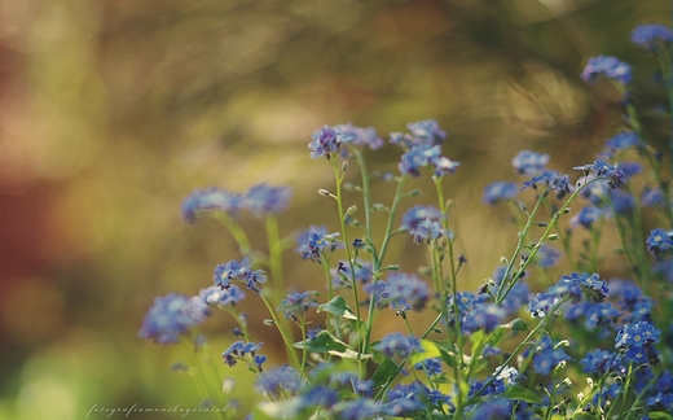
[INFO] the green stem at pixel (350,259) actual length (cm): 9
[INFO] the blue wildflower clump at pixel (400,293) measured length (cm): 3
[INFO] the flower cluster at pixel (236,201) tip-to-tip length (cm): 5
